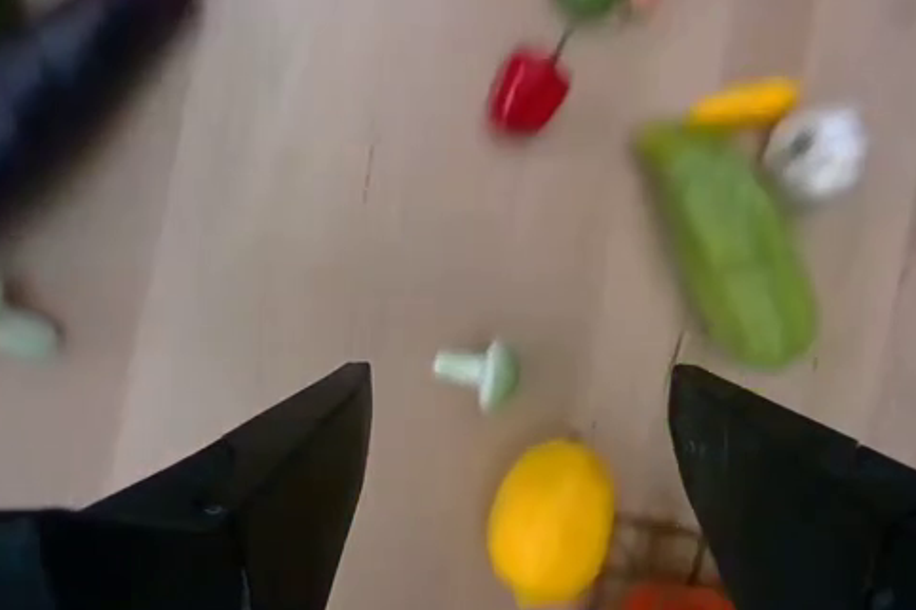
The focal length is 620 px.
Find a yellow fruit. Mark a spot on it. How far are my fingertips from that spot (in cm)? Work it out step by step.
Where the fingertips would meet: at (528, 387), depth: about 11.0 cm
Yellow fruit: at (552, 510), depth: about 25.1 cm
Forward = object depth - fingertip depth = 25.1 - 11.0 = 14.1 cm
Right of the fingertips: about 2.3 cm
Down from the fingertips: about 7.5 cm
Distance = sqrt(forward^2 + right^2 + down^2) = sqrt(14.1^2 + 2.3^2 + 7.5^2) = 16.1 cm
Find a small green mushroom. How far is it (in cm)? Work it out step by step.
Pixel: (485, 371)
Opposite edges: (460, 352), (513, 392)
Span in the image = sqrt((513 - 460)^2 + (392 - 352)^2) = 66 px
Real span: about 2.9 cm
Depth = focal length * real span / span in the image = 620 * 2.9 / 66 = 27.2 cm
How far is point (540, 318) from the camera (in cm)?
28.6
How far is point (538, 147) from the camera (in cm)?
28.2
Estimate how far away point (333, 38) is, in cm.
25.4
